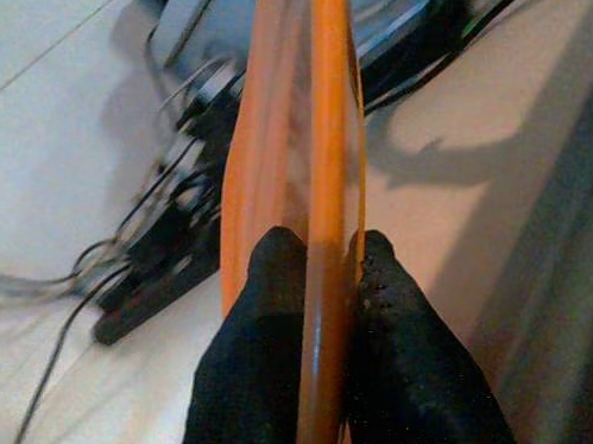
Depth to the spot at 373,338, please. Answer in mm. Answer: Roughly 65 mm.
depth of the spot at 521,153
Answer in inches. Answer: It's roughly 8.4 in from the lens.
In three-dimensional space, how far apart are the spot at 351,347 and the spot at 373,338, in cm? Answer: They're about 0.5 cm apart.
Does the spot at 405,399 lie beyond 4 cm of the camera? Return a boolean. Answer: true
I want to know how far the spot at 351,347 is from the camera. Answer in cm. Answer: 6.9 cm or so.
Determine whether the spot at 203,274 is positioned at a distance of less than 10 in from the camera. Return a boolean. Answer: false
